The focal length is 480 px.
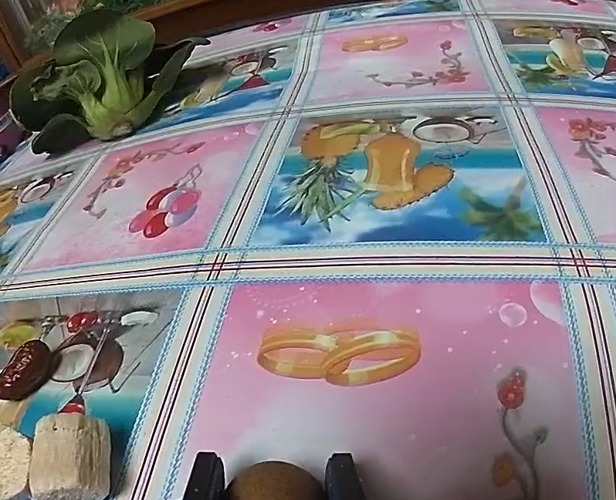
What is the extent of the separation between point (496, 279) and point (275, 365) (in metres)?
0.085

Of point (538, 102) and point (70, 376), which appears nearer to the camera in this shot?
point (70, 376)

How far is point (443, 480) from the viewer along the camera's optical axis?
0.114 metres

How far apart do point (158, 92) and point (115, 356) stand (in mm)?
264

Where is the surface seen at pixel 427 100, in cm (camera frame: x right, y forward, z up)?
(7.5, 28.4, 9.6)

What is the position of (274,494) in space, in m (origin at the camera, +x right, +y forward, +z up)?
(-0.007, 0.097, -0.055)

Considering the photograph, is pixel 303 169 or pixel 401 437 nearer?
pixel 401 437

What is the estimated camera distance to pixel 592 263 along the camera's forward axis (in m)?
0.160

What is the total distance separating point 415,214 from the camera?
0.654ft

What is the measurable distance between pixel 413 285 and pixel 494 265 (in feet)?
0.107

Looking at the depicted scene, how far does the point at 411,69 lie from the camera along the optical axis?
12.87 inches

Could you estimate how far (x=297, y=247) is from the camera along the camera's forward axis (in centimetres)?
19.8

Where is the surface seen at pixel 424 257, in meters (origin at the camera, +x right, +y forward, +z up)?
(0.045, 0.179, -0.002)

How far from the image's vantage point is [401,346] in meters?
0.150

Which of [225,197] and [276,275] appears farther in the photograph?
[225,197]

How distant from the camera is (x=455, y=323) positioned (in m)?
0.153

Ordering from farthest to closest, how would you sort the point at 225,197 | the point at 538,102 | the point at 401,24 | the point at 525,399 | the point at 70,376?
the point at 401,24, the point at 538,102, the point at 225,197, the point at 70,376, the point at 525,399

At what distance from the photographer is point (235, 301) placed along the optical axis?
182 millimetres

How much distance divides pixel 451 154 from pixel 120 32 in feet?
0.885

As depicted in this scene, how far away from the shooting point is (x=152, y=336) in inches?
6.97

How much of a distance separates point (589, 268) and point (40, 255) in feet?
0.915

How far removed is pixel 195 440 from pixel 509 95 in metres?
0.268

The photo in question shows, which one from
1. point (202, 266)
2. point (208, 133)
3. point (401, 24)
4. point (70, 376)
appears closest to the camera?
point (70, 376)
